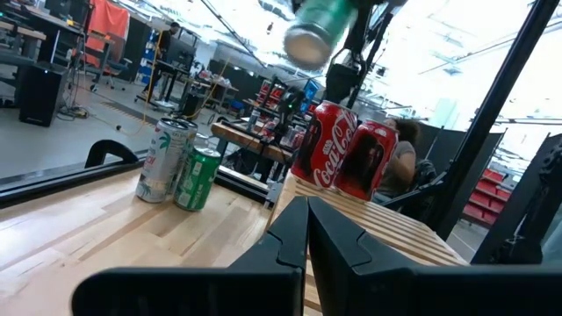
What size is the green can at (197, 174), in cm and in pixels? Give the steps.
Actual size ≈ 13.0 cm
Opposite edges: (185, 209), (207, 148)
Apparent size = √((207 - 185)² + (209 - 148)²) = 65 px
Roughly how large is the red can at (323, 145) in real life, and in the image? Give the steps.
Actual size ≈ 12.3 cm
Opposite edges: (309, 181), (340, 106)
Apparent size = √((340 - 309)² + (181 - 106)²) = 81 px
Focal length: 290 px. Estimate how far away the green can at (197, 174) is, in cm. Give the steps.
Depth = focal length · actual size / apparent size = 290 · 13.0 / 65 = 58.0 cm
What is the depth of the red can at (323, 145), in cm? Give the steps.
Depth = focal length · actual size / apparent size = 290 · 12.3 / 81 = 44.0 cm
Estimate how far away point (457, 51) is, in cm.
457.9
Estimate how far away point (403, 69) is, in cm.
485.9
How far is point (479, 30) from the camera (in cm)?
425.5
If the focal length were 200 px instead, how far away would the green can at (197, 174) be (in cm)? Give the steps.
Depth = focal length · actual size / apparent size = 200 · 13.0 / 65 = 40.0 cm
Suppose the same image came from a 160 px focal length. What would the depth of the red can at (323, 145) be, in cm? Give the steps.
Depth = focal length · actual size / apparent size = 160 · 12.3 / 81 = 24.3 cm
